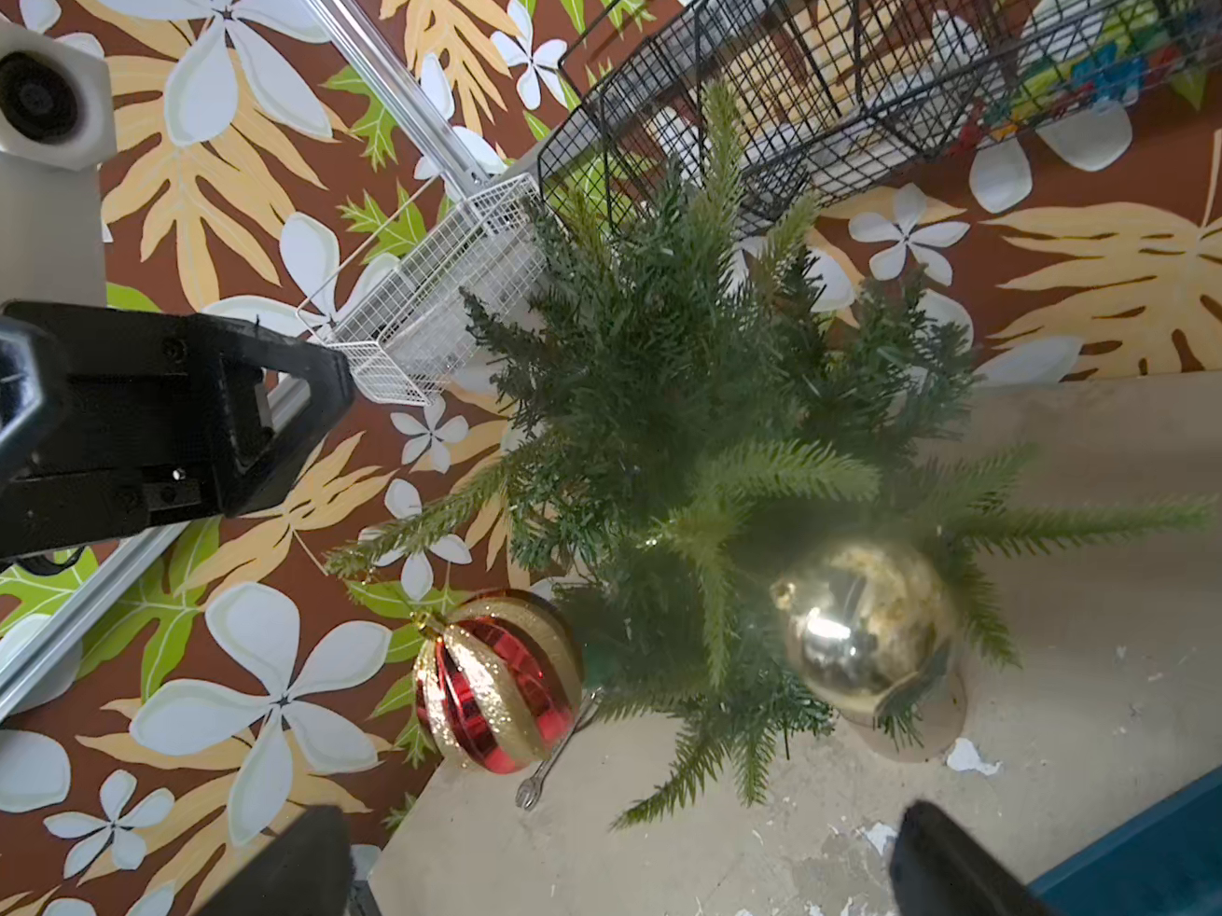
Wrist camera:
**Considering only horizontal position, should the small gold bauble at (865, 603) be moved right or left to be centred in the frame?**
Left.

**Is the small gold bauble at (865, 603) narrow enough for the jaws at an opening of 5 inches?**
Yes.

